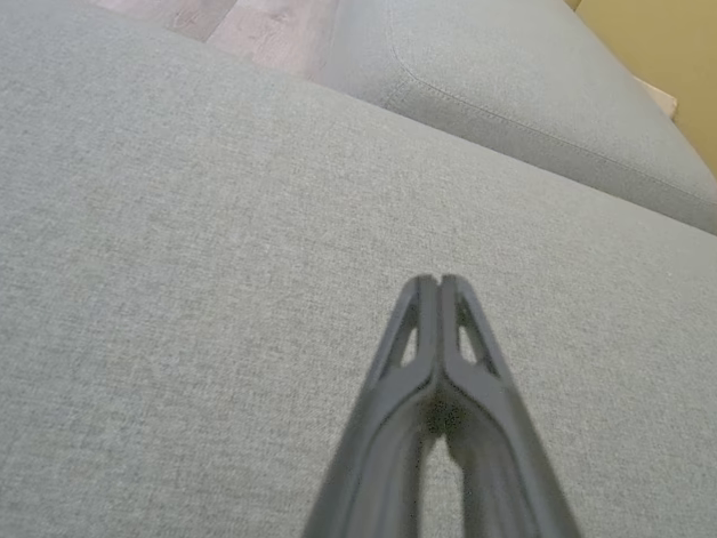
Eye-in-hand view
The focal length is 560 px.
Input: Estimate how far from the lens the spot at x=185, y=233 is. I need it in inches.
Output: Estimated at 9.7 in.
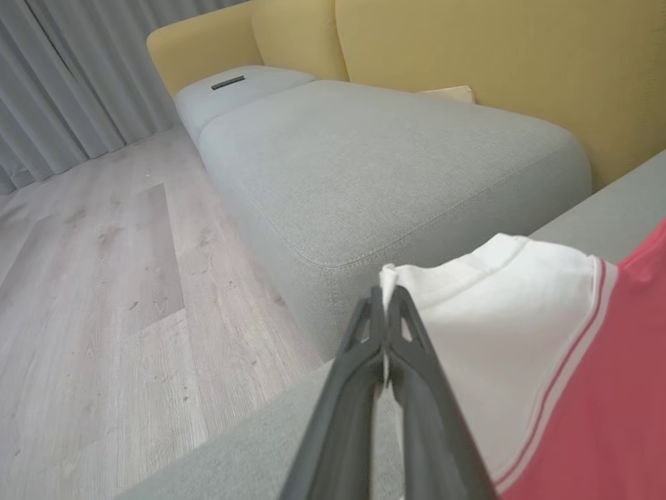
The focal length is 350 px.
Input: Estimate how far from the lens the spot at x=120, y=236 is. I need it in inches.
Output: Estimated at 65.0 in.
